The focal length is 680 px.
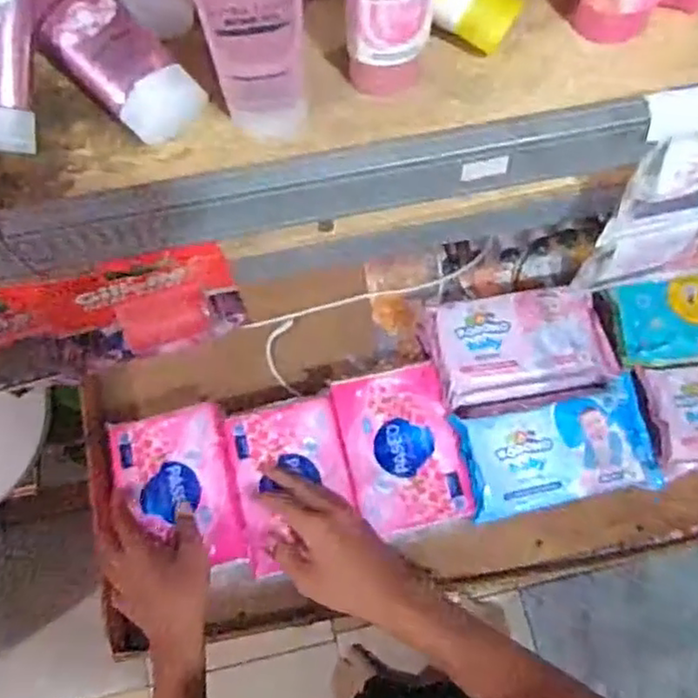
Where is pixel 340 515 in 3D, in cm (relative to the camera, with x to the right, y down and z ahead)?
(-0.8, 15.0, 60.7)

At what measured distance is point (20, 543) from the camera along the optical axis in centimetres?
151.5

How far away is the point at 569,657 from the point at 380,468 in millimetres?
965

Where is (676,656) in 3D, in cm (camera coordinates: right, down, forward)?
(64.6, 60.8, 133.0)

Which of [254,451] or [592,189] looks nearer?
[592,189]

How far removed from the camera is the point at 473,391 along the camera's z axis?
2.189ft

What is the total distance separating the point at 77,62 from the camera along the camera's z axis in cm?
36.9

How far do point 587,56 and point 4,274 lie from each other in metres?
0.34

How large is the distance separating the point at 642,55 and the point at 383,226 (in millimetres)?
189

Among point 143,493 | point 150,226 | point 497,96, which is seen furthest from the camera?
point 143,493

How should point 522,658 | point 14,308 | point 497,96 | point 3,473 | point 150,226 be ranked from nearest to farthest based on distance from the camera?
point 150,226, point 14,308, point 497,96, point 522,658, point 3,473

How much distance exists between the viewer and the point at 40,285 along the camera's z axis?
0.34 metres

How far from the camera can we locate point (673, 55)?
0.41 metres

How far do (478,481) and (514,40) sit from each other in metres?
0.39

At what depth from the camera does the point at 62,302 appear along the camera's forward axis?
35.6cm

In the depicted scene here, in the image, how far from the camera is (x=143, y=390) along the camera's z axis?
0.78 m

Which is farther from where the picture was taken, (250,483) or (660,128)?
(250,483)

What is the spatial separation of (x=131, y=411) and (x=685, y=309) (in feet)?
1.95

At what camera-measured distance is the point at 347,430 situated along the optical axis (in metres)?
0.67

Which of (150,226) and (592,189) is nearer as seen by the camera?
(150,226)

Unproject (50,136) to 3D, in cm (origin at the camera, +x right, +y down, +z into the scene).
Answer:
(-16.7, -11.9, 38.7)

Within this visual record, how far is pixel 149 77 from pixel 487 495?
45.4 cm

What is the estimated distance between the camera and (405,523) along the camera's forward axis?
639 mm
